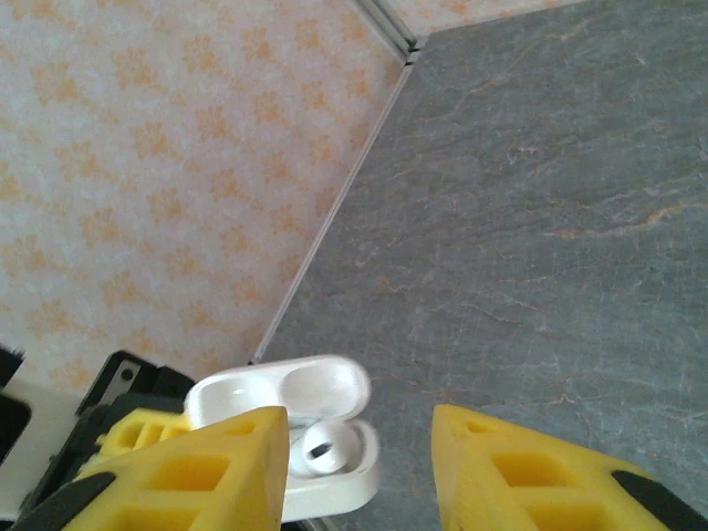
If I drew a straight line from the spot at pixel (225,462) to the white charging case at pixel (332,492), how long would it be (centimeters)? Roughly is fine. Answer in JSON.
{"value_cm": 8}
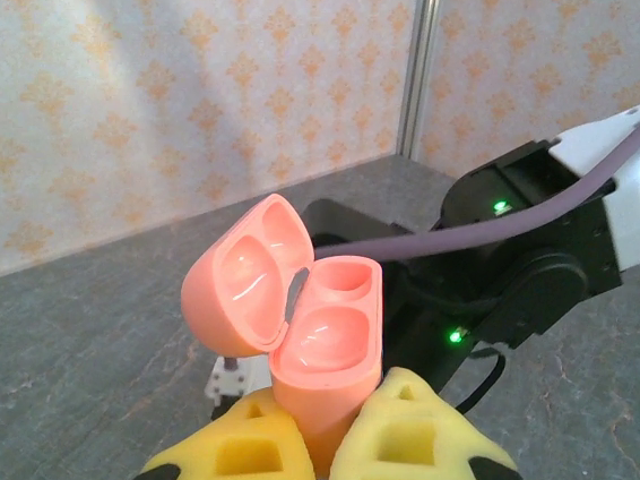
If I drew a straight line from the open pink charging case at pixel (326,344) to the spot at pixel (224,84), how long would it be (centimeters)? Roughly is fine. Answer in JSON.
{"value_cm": 69}
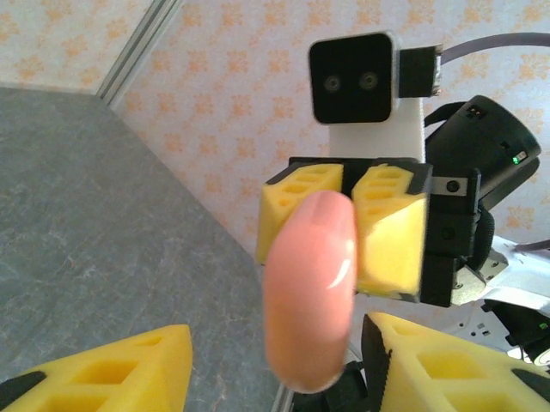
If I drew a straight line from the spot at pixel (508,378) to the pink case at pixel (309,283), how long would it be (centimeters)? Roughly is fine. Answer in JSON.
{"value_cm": 4}
